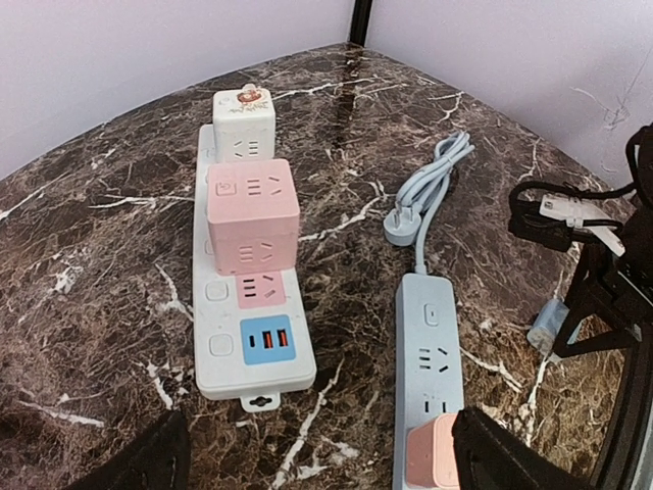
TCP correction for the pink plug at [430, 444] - Right by 0.056 metres / down by 0.072 metres.
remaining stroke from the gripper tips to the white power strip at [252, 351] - 0.109 metres.
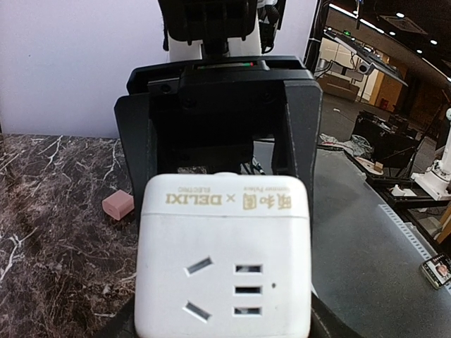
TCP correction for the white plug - Left by 0.001 metres / up by 0.034 metres.
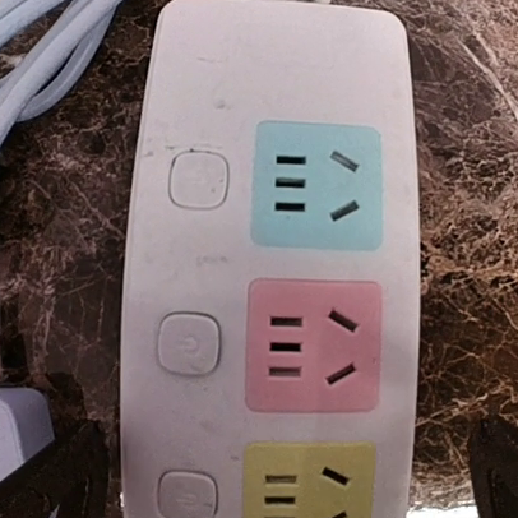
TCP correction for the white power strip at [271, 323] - Left by 0.006 metres / up by 0.020 metres.
